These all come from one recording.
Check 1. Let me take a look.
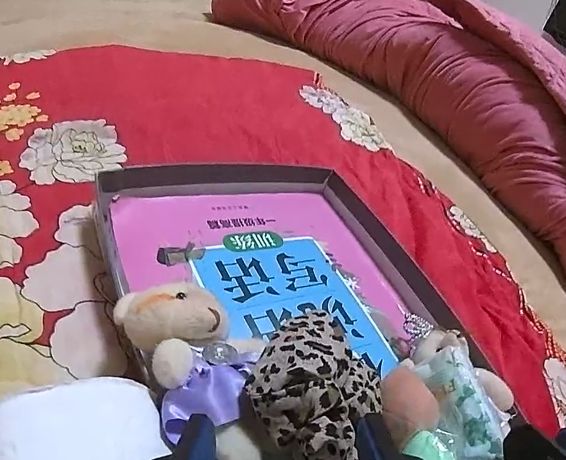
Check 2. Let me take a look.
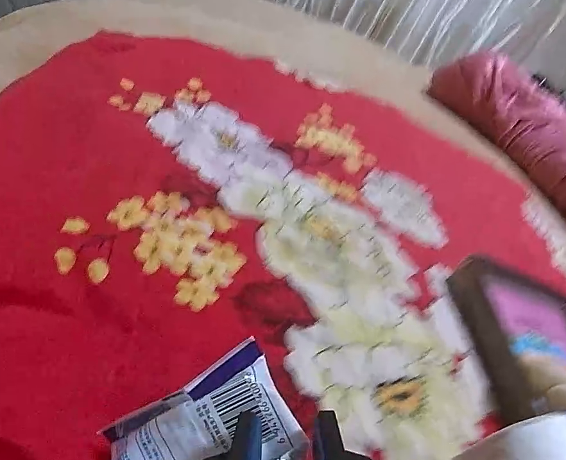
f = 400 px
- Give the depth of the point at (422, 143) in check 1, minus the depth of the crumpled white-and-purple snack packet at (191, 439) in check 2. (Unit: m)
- 0.581 m.
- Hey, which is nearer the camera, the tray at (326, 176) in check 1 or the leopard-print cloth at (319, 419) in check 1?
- The leopard-print cloth.
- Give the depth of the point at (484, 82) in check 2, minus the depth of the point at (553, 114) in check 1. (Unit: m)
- 0.422 m.
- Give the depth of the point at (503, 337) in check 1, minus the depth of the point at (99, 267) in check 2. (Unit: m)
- 0.114 m.
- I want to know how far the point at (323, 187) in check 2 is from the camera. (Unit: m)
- Approximately 0.387 m.
